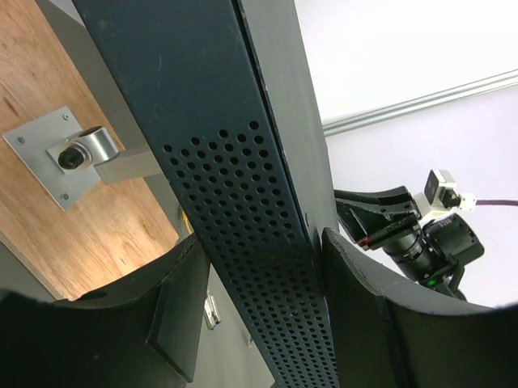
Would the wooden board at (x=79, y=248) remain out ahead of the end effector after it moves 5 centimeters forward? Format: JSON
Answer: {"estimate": true}
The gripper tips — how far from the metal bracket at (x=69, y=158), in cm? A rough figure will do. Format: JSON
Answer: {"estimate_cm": 29}
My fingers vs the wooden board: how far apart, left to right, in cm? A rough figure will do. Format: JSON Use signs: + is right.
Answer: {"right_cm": -22}
